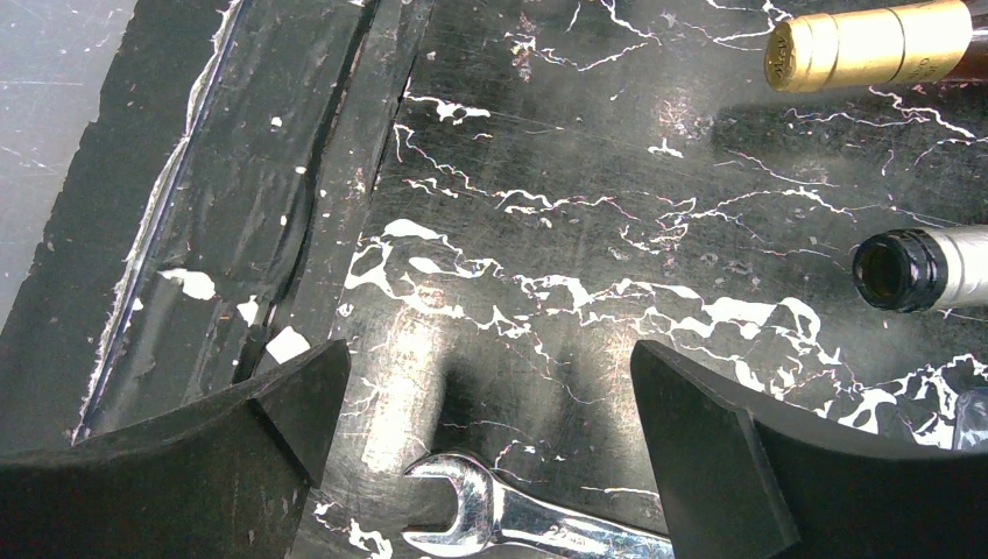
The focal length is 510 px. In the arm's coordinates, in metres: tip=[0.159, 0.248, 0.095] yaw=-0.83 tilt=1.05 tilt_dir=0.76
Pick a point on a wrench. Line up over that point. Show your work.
Wrench: at (513, 518)
Where the gripper would land: (495, 357)
Offset right in the picture ≈ 0.007 m
Offset up in the picture ≈ -0.070 m
Picture right, in the arm's axes = (cos(yaw), sin(yaw)) = (cos(-0.83), sin(-0.83)) = (0.675, -0.738)
Picture up, in the arm's axes = (-sin(yaw), cos(yaw)) = (0.738, 0.675)
Move = offset right × picture right + offset up × picture up = 0.007 × (0.675, -0.738) + (-0.070) × (0.738, 0.675) = (-0.047, -0.052) m
Target = tip + move = (0.159, 0.248) + (-0.047, -0.052) = (0.112, 0.196) m
Length of the move = √((-0.047)² + (-0.052)²) = 0.070 m
Lined up before the move (within 0.02 m)? 0.070 ≥ 0.02, so no
